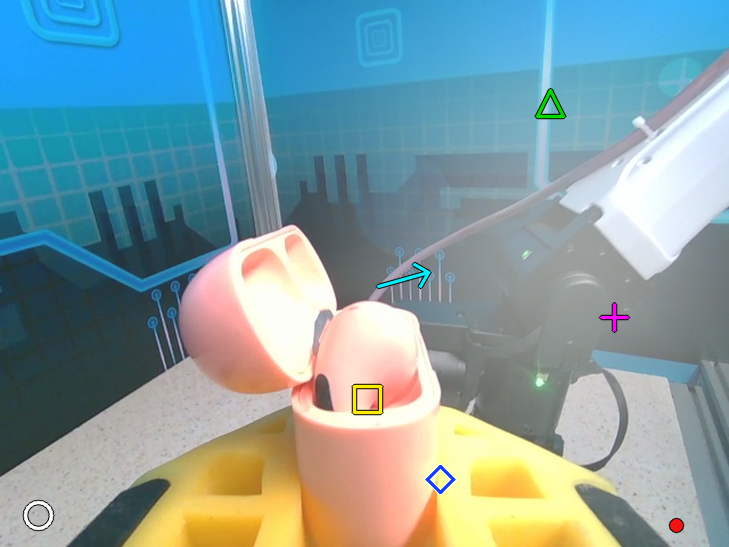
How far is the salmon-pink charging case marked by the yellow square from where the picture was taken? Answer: about 2.5in
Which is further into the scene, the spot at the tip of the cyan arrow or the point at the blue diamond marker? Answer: the spot at the tip of the cyan arrow
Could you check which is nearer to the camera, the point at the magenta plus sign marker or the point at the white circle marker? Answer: the point at the magenta plus sign marker
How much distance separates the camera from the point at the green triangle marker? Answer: about 23.8in
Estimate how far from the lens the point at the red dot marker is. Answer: about 15.2in
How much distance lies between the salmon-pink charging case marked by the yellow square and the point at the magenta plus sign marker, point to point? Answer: about 9.2in
